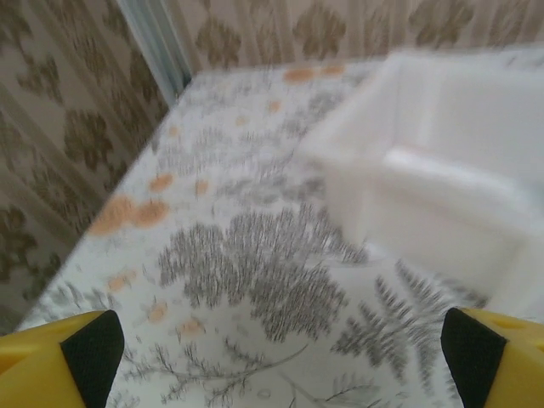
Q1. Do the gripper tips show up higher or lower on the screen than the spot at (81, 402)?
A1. higher

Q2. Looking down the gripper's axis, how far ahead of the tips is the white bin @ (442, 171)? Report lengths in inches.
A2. 6.9

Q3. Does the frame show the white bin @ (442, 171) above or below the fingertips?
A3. above

